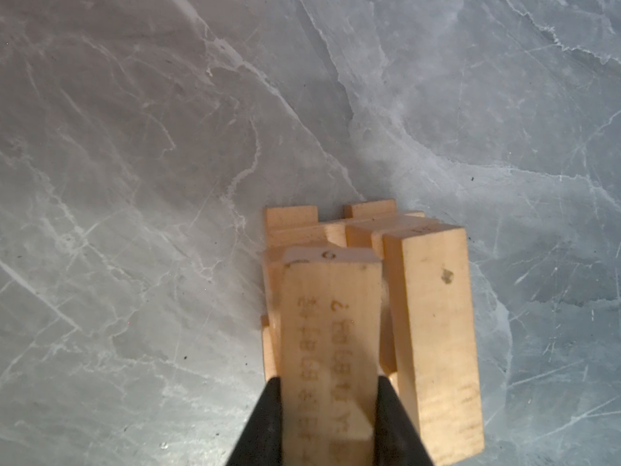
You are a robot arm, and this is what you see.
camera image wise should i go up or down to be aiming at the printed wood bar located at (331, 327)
up
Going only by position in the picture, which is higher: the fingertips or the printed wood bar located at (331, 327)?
the printed wood bar located at (331, 327)
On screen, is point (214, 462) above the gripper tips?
no
